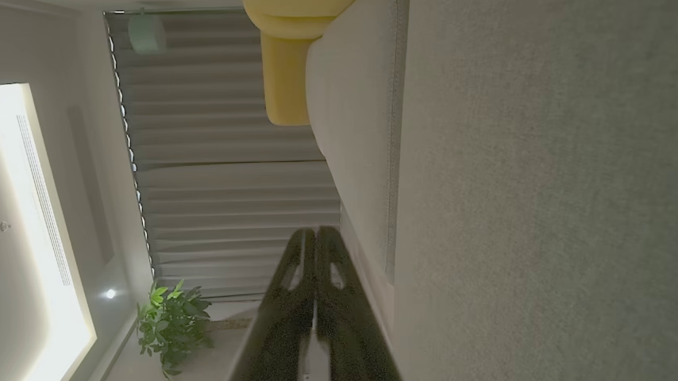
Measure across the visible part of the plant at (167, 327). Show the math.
Physical size ≈ 66.7 cm
Endpoints: (142, 348), (203, 299)
Apparent size = √((203 − 142)² + (348 − 299)²) = 78 px
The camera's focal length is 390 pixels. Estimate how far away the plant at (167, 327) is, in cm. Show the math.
Distance = focal length × physical size ÷ apparent size = 390 × 66.7 ÷ 78 = 333.5 cm
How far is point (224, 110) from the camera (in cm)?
374.8
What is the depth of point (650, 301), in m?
0.128
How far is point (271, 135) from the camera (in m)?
3.845
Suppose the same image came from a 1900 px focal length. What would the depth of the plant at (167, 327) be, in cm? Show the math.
Distance = focal length × physical size ÷ apparent size = 1900 × 66.7 ÷ 78 = 1624.7 cm
